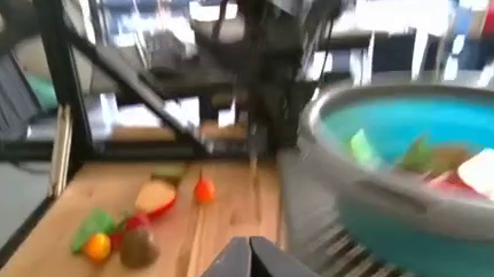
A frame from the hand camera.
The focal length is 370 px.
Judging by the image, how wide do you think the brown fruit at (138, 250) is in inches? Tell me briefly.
The brown fruit at (138, 250) measures 1.7 in across.
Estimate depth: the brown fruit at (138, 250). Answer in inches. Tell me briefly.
The camera is separated from the brown fruit at (138, 250) by 17.3 in.
